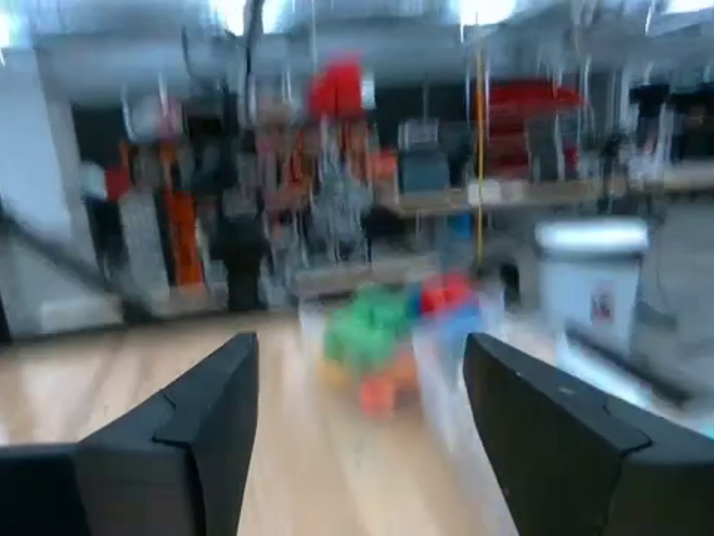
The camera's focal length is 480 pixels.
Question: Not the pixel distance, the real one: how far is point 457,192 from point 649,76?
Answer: Estimated: 370.5 centimeters.

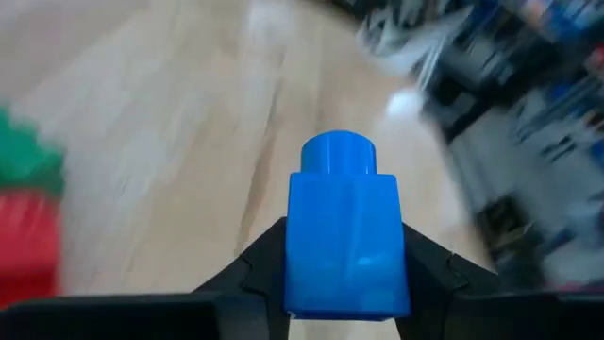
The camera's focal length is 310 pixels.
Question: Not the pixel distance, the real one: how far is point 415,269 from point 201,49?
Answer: Estimated: 27.6 centimeters.

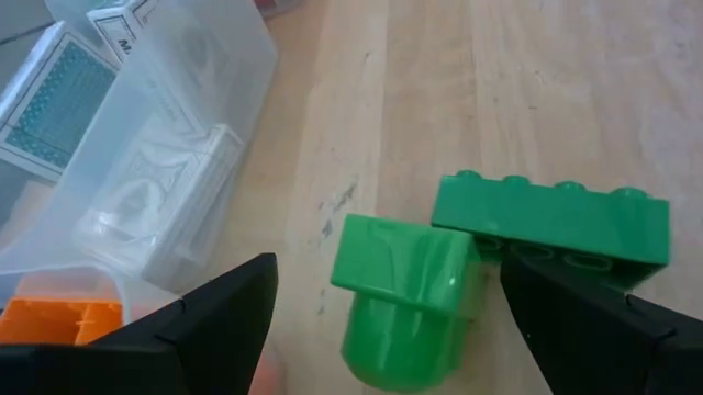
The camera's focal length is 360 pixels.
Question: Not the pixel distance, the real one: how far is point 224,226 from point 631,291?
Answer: Estimated: 17.5 centimeters.

